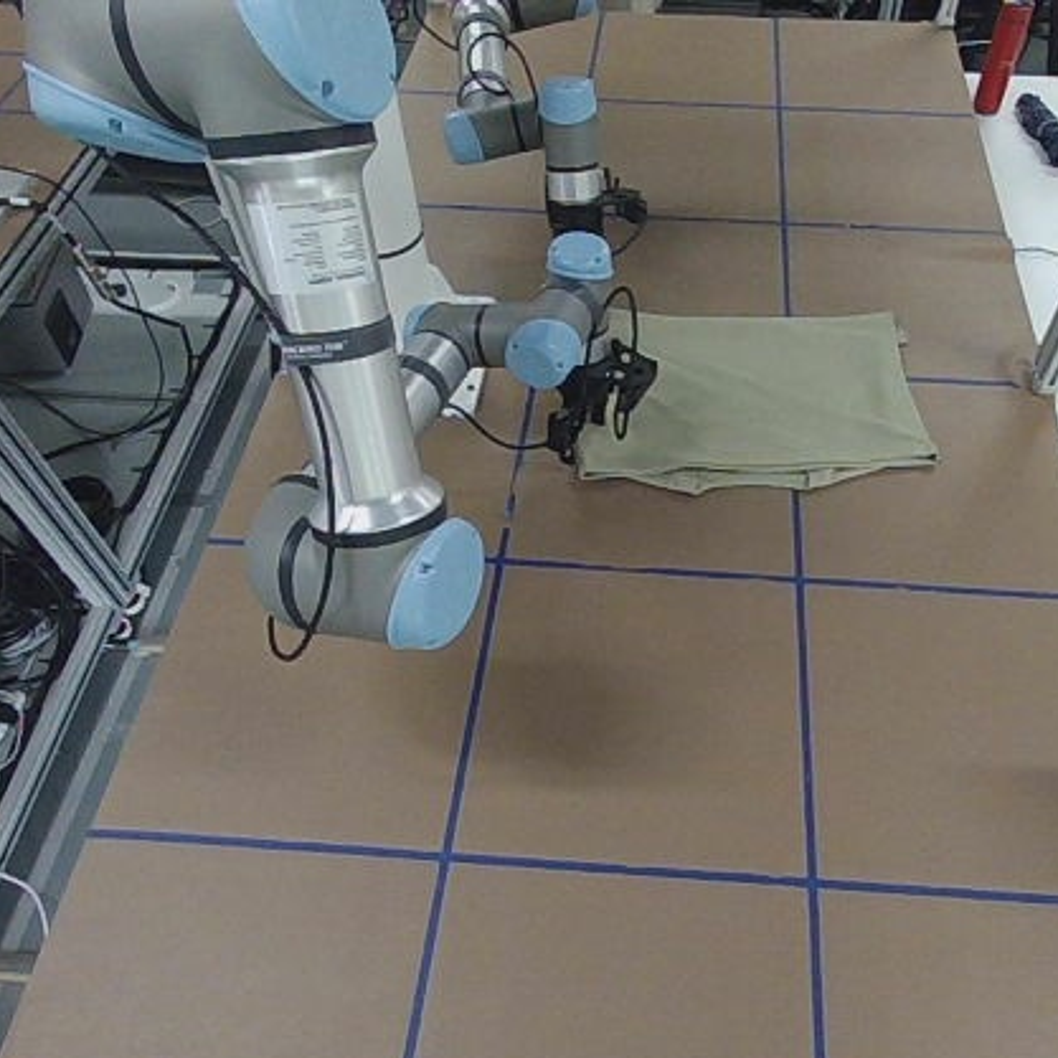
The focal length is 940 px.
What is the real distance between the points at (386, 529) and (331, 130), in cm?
28.9
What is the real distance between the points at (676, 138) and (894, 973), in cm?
159.0
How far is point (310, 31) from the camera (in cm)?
58.1
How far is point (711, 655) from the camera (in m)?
1.166
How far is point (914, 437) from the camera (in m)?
1.366
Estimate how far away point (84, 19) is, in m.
0.615
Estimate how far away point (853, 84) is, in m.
1.981
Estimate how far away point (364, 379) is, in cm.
71.8
